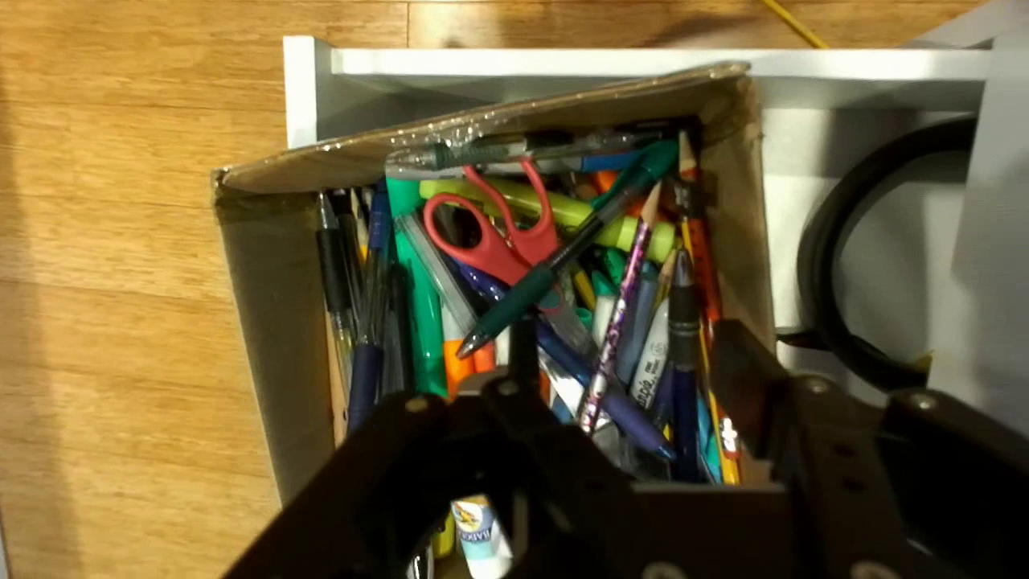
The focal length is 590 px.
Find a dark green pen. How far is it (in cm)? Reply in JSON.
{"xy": [659, 155], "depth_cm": 24.8}
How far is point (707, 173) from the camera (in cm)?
22.9
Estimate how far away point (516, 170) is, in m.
0.248
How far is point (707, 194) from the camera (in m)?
0.231
